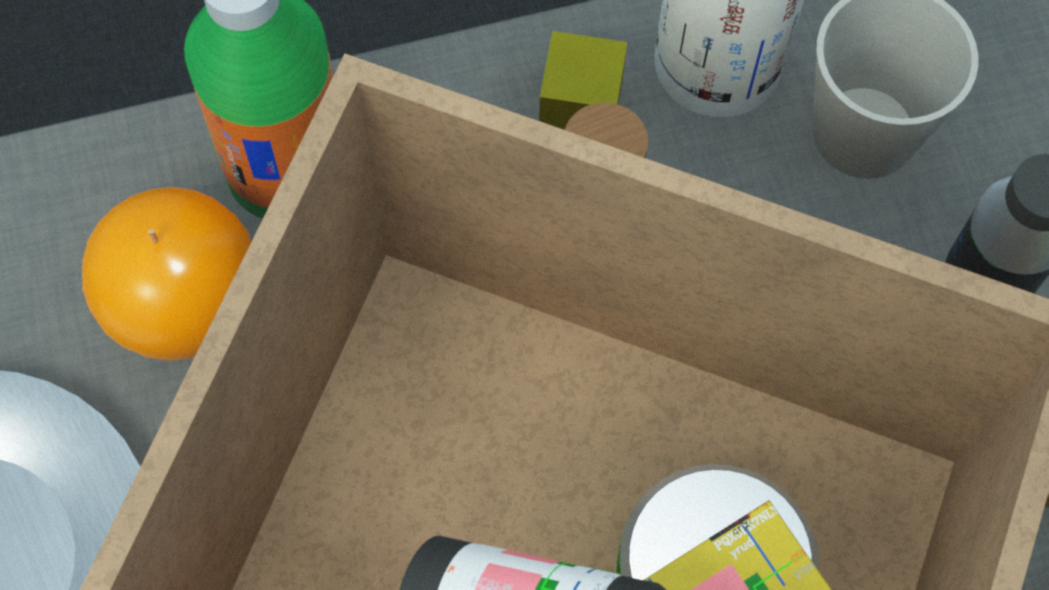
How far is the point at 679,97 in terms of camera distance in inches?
33.12

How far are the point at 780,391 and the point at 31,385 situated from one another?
0.341 m

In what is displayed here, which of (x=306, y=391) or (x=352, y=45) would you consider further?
(x=352, y=45)

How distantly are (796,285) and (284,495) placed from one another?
25.3cm

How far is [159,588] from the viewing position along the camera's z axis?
25.10 inches

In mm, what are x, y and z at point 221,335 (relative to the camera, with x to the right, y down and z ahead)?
(-110, 15, 616)

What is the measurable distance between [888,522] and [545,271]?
191mm

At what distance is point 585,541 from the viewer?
2.489ft

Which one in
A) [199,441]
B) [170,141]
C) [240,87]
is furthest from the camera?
[170,141]

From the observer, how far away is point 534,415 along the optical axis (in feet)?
2.562

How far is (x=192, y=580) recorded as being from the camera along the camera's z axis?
0.680 m

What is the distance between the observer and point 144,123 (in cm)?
84.0

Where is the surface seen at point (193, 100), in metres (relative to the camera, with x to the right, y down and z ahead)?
(-0.164, -0.097, 0.845)

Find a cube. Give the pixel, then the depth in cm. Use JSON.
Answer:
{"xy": [580, 75], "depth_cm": 81.0}

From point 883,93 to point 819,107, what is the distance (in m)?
0.063

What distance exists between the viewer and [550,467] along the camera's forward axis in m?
0.772

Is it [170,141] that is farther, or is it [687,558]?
[170,141]

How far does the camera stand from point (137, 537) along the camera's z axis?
589 mm
